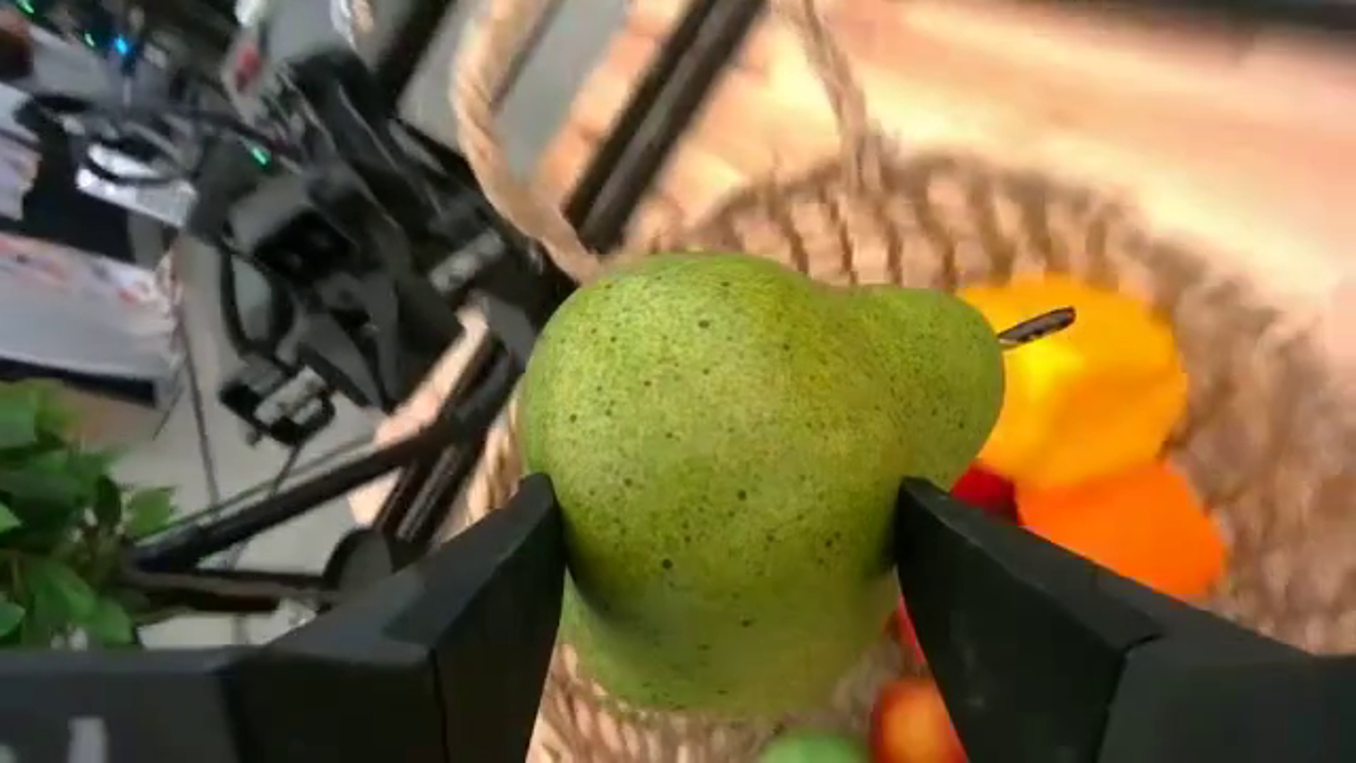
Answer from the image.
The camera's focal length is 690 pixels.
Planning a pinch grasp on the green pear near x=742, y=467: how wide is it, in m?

~0.059 m.

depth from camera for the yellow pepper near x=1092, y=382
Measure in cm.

~23.3 cm.

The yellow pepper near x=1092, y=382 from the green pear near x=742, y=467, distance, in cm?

~19.3 cm.

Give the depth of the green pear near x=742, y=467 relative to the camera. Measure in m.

~0.094 m.

